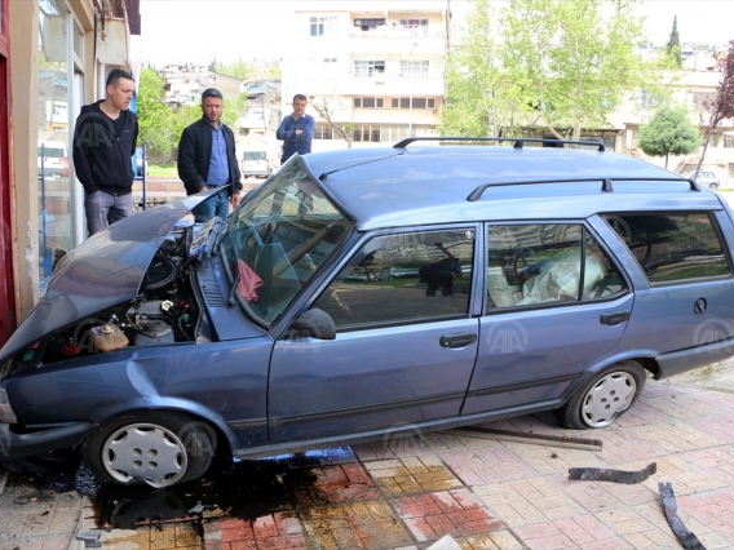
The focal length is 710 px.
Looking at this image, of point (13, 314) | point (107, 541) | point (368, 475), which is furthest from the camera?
point (13, 314)

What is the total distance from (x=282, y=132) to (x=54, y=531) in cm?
658

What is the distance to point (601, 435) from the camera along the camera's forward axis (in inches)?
177

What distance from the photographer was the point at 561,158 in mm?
4716

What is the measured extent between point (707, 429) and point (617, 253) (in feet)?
4.78

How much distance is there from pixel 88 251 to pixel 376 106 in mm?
53485

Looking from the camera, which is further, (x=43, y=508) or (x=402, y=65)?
(x=402, y=65)

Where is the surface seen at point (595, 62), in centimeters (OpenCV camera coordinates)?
(963, -897, 2974)

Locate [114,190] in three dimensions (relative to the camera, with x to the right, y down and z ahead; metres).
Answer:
(-2.25, -0.75, 6.35)

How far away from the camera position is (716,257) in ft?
14.9

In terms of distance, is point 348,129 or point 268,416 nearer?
point 268,416

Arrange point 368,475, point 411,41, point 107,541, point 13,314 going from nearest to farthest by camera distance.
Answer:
point 107,541 → point 368,475 → point 13,314 → point 411,41

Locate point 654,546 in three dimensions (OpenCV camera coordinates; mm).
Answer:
(1350, 1277, 3305)

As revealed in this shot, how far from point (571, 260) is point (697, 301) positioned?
0.98 meters

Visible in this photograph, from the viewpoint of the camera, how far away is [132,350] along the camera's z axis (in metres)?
3.42

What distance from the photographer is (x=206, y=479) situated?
3.73 meters

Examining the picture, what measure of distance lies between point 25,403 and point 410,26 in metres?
60.0

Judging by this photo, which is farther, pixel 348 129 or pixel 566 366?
pixel 348 129

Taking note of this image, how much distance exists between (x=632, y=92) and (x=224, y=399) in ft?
101

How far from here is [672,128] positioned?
1608 inches

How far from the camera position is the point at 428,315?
147 inches

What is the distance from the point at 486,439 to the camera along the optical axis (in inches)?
172

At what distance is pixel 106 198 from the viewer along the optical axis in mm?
6308
